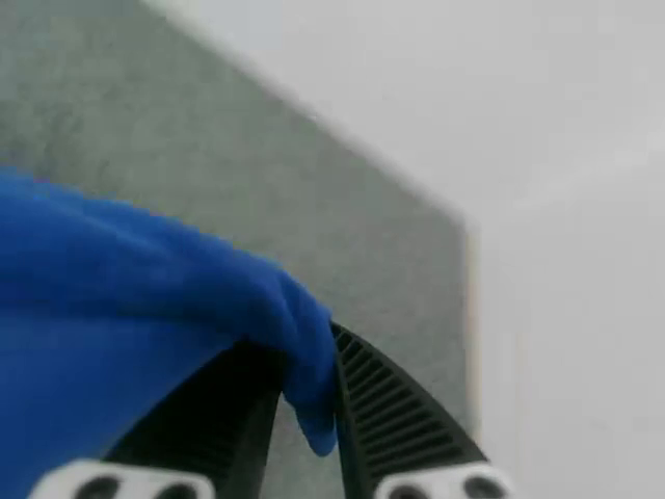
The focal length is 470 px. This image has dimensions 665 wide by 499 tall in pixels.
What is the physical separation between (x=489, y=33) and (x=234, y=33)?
264mm

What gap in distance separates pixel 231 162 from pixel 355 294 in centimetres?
18.7

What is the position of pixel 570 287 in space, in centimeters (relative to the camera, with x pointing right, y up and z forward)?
(24.8, -4.1, 51.0)

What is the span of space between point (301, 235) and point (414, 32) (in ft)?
0.746

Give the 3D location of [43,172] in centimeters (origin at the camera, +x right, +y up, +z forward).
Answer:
(-21.9, 5.7, 34.4)

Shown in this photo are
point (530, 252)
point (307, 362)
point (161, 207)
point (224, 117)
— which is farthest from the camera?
point (530, 252)

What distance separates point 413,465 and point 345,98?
0.511m

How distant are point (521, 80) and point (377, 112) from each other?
0.161m

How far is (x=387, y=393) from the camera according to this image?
0.333 ft

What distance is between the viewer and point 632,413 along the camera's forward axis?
0.419 meters

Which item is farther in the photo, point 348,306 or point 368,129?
point 368,129

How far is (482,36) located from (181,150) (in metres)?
0.301

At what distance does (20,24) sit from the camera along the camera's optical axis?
1.229 feet

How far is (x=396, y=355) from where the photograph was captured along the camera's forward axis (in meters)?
0.507

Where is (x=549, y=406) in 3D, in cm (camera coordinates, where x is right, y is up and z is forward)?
(21.4, -16.3, 48.9)

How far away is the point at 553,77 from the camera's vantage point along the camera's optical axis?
0.462 meters

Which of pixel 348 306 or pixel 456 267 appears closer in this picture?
pixel 348 306

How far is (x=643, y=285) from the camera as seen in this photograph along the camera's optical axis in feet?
1.465

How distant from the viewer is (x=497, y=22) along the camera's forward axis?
43.0 cm

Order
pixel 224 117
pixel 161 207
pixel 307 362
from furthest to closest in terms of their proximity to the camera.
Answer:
1. pixel 224 117
2. pixel 161 207
3. pixel 307 362

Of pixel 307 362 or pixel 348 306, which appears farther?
pixel 348 306

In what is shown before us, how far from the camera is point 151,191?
1.291 ft

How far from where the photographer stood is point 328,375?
118 millimetres
